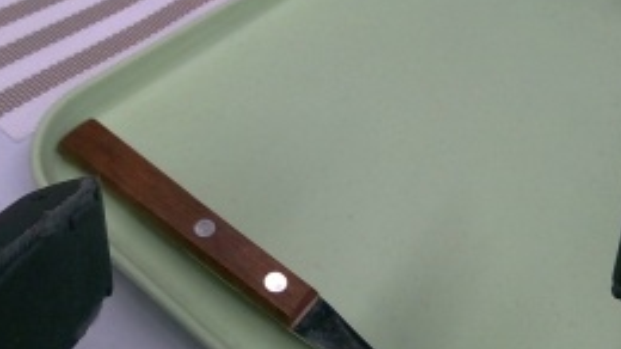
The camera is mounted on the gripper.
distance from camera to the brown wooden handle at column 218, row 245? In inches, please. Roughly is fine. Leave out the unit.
6
